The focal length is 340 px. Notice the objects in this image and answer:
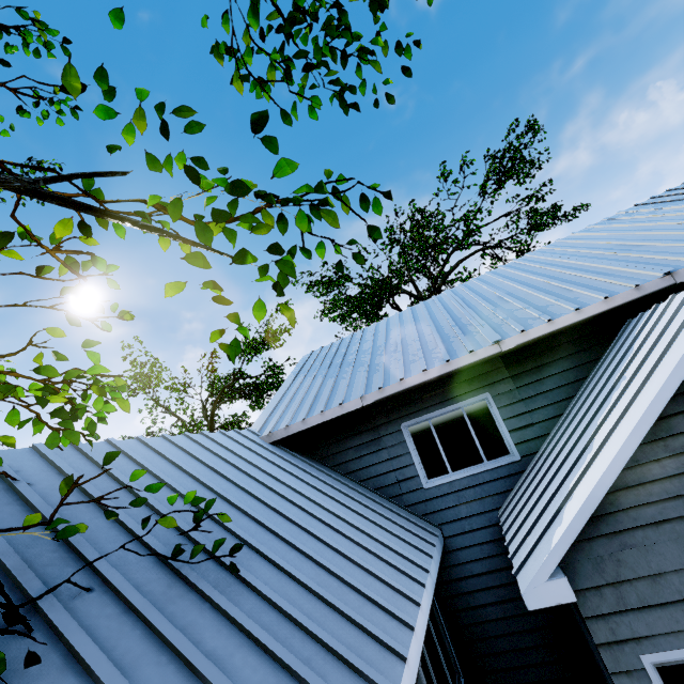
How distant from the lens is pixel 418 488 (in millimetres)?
7258

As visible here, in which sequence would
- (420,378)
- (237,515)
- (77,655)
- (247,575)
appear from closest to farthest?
(77,655) < (247,575) < (237,515) < (420,378)

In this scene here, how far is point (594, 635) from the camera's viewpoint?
360 centimetres

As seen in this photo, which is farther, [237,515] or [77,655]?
[237,515]

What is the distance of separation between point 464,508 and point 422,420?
1.87m

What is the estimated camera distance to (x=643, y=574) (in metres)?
3.56

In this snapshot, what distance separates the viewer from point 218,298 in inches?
88.2

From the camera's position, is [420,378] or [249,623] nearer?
[249,623]

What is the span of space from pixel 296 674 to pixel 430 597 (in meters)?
2.68

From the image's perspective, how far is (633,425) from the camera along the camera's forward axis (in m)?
3.63

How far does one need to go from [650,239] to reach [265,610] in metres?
10.2

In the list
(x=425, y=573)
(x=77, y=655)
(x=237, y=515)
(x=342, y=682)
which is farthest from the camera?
(x=425, y=573)

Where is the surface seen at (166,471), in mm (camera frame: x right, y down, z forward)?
(-2546, 1881, 4953)

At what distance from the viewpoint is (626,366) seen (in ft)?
15.9

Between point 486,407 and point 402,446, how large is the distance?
197 cm

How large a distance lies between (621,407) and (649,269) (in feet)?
12.7

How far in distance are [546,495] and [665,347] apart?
7.84 ft

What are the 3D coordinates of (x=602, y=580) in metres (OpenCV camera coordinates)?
(2.79, 2.56, 3.66)

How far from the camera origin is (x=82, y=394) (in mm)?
3930

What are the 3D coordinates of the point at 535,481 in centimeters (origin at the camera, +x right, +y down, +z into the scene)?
(318, 229, 561)

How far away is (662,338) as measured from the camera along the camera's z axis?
434cm

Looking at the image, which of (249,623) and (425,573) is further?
(425,573)

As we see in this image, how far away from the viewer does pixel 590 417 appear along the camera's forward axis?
4891mm
